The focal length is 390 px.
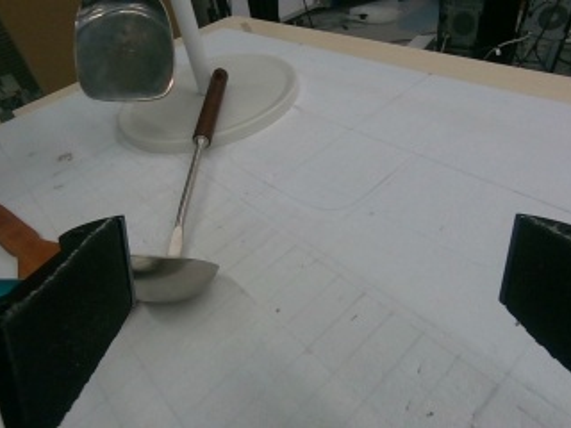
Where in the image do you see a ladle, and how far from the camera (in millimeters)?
(191, 188), 305 millimeters

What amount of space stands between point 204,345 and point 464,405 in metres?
0.135

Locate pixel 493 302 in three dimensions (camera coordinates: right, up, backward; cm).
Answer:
(11.2, -4.8, -21.2)

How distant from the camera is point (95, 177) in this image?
0.368 m

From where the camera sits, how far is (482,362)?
190 millimetres

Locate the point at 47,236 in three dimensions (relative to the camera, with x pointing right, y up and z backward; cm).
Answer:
(-19.7, -1.8, -31.4)

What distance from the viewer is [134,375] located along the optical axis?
0.212 metres

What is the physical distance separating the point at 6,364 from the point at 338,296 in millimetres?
192

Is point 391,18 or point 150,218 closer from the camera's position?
point 150,218

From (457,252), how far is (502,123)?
0.154m

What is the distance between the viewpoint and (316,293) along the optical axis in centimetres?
23.3

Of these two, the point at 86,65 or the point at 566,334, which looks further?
the point at 86,65

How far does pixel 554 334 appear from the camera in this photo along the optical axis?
78 mm

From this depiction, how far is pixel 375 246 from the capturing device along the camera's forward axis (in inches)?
9.96

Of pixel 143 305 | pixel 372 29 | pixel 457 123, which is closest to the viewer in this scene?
pixel 143 305

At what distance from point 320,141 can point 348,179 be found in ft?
0.202

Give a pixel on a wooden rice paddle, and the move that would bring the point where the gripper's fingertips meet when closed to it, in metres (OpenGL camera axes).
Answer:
(8,232), offset (-0.235, -0.009, -0.199)

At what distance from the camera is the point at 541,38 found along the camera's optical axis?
1.394 m

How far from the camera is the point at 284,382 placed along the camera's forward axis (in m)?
0.197
